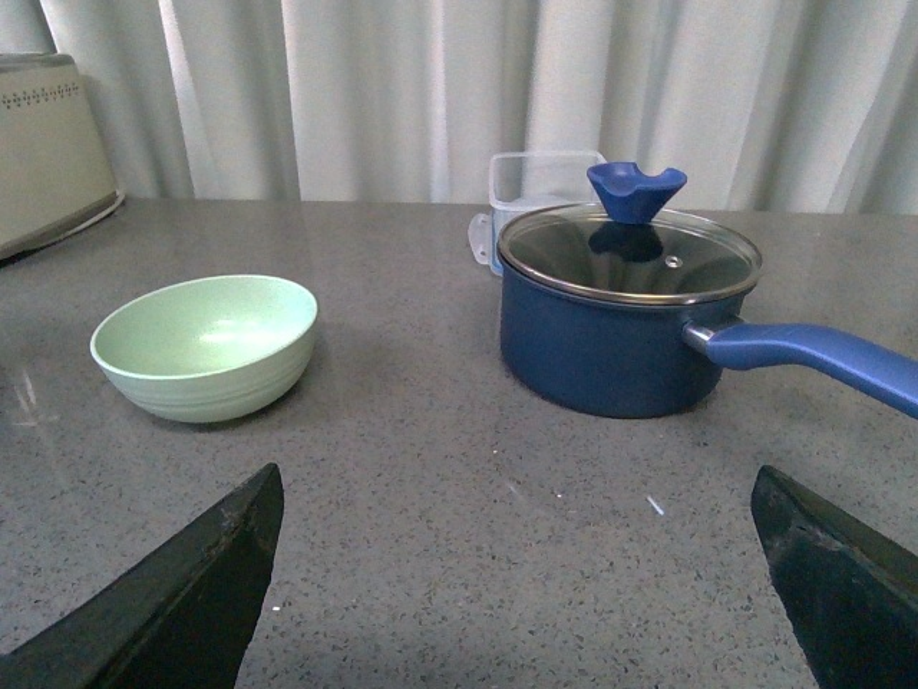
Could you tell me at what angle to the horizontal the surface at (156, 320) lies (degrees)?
69
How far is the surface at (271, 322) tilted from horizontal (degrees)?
68
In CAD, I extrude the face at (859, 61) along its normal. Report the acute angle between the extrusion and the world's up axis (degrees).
85
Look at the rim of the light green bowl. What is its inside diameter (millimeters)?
129
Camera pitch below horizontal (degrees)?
30
